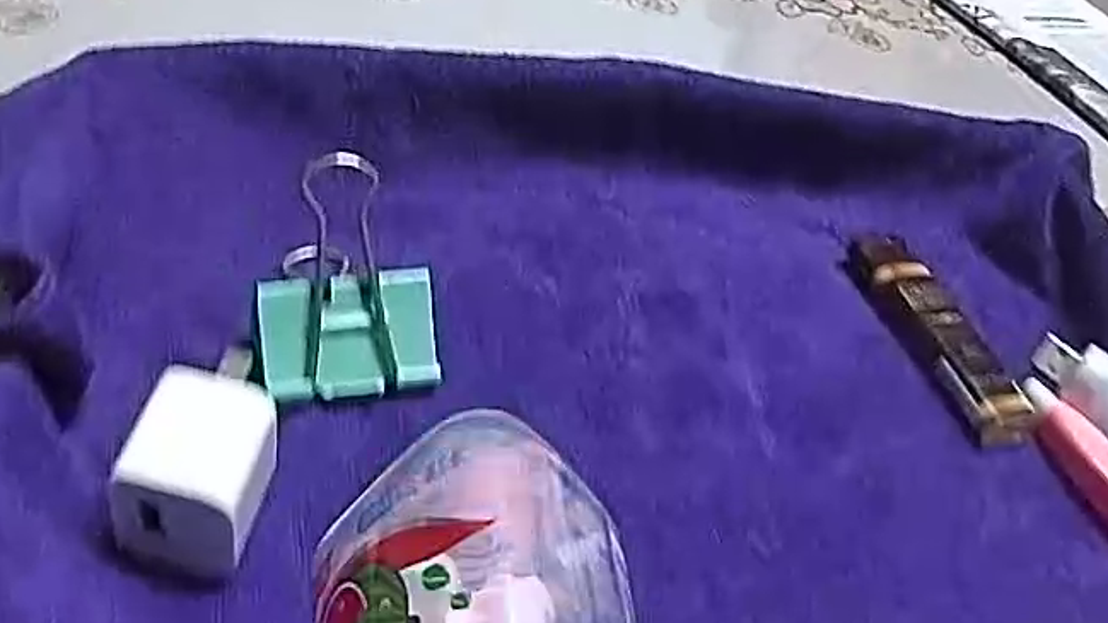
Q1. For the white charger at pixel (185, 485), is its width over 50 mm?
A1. No.

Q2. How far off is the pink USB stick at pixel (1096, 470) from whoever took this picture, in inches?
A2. Roughly 10 in.

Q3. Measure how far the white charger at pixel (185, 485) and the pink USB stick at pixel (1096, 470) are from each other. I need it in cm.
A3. Roughly 23 cm.

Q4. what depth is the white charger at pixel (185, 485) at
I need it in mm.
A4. Roughly 187 mm.

